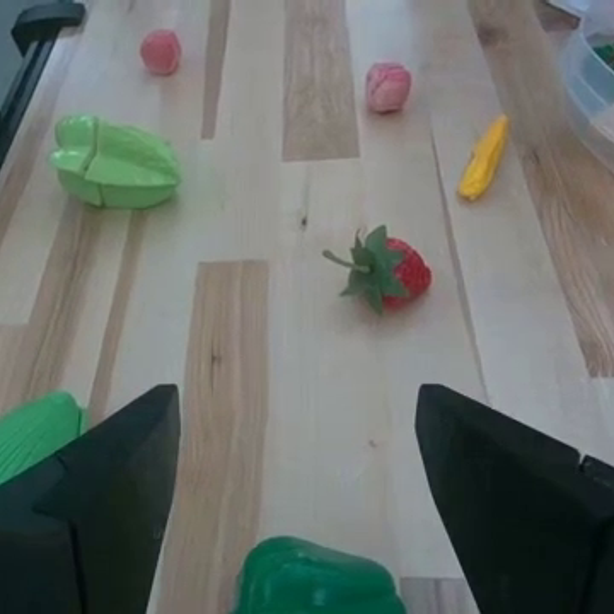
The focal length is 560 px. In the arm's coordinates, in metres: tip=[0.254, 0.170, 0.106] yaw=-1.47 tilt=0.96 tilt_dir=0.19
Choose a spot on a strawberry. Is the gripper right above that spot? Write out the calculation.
Strawberry: at (391, 273)
Going straight down, the gripper lands at: (312, 542)
Offset right in the picture ~ 0.042 m
Offset up in the picture ~ 0.105 m
Picture right, in the arm's axes = (cos(yaw), sin(yaw)) = (cos(-1.47), sin(-1.47)) = (0.101, -0.995)
Picture up, in the arm's axes = (-sin(yaw), cos(yaw)) = (0.995, 0.101)
Move = offset right * picture right + offset up * picture up = 0.042 * (0.101, -0.995) + 0.105 * (0.995, 0.101) = (0.109, -0.031) m
Goal = tip + move = (0.254, 0.170) + (0.109, -0.031) = (0.363, 0.139) m
Length of the move = sqrt(0.109**2 + (-0.031)**2) = 0.113 m
Lined up (within 0.02 m)? 0.113 >= 0.02, so no
